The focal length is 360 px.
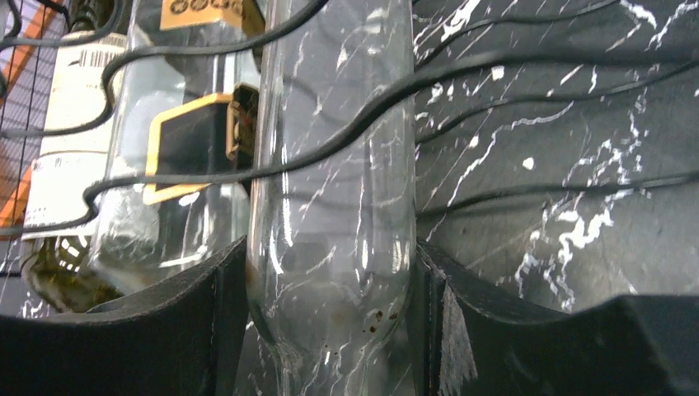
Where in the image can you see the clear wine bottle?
(330, 206)

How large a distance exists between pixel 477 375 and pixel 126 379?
0.065m

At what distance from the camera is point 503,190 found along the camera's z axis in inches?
6.40

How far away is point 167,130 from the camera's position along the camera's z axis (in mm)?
155

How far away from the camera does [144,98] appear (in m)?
0.162

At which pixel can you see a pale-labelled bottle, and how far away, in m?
(62,140), 0.195 m

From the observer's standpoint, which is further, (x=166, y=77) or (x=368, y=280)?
(x=166, y=77)

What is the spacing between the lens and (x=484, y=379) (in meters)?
0.067

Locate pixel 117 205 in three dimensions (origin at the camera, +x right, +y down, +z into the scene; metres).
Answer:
(-0.097, 0.002, 0.148)

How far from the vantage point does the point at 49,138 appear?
0.647 feet

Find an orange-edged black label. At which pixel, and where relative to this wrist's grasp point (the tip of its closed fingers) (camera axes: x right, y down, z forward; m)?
(189, 140), offset (-0.061, -0.044, 0.003)

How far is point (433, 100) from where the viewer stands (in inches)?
7.35

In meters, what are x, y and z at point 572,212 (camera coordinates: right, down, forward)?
(0.093, 0.005, 0.148)

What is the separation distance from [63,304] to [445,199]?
21.4 cm

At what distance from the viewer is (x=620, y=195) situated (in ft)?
0.465

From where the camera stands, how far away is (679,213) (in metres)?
0.133

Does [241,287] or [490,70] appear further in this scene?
[490,70]

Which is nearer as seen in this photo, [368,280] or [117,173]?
[368,280]

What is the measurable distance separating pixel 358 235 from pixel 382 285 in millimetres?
18

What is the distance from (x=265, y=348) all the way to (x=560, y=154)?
0.184 metres
